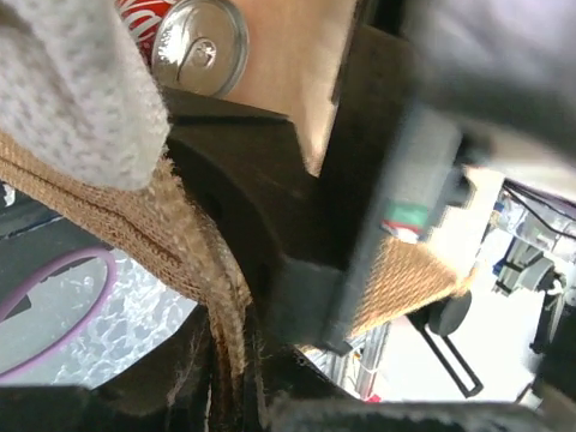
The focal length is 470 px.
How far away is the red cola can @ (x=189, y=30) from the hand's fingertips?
12.4 centimetres
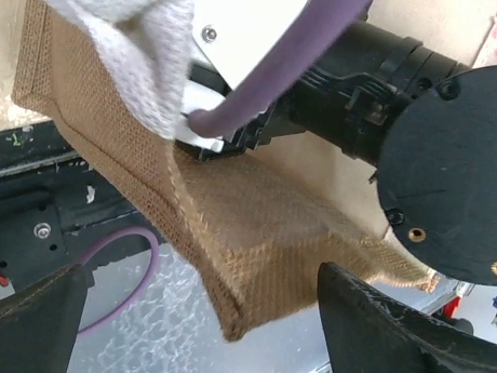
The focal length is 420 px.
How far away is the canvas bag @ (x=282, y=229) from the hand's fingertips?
3.7 centimetres
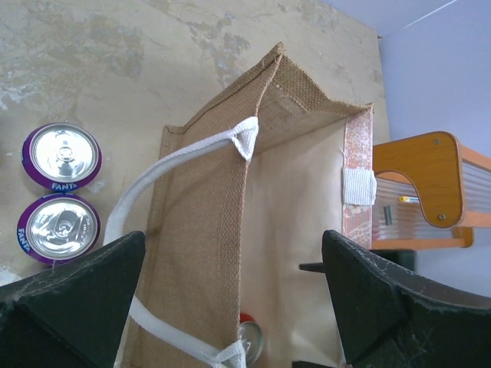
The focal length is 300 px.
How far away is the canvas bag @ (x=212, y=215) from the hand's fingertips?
11.0 centimetres
